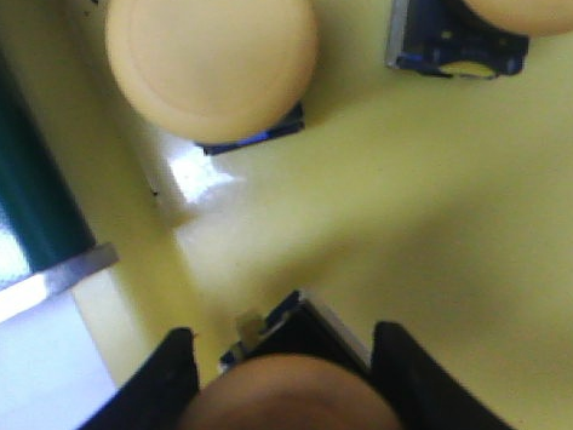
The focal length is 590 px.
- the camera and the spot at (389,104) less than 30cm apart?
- Yes
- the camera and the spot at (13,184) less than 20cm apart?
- Yes
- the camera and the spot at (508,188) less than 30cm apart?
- Yes
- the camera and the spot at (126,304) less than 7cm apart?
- No
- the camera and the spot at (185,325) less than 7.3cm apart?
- No
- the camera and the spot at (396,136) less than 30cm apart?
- Yes
